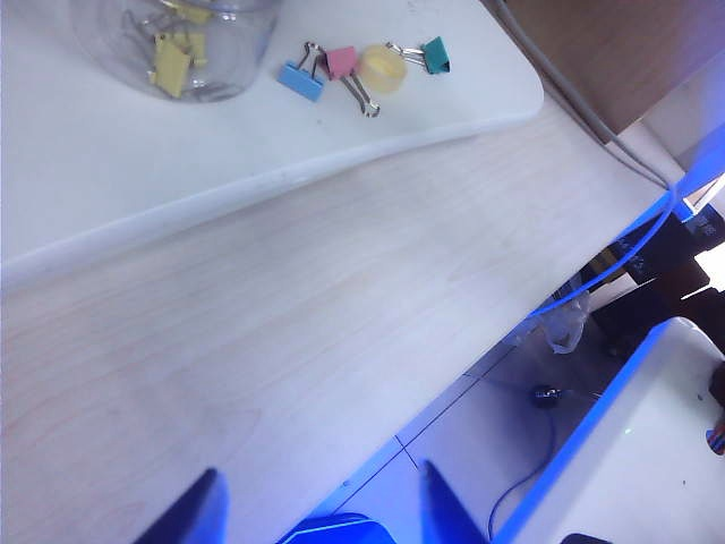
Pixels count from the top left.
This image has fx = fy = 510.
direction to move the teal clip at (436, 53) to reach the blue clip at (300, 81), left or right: left
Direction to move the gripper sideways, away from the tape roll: left.
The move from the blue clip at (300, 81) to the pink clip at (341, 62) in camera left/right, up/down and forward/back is 2.3 cm right, 2.1 cm up and 2.4 cm forward.
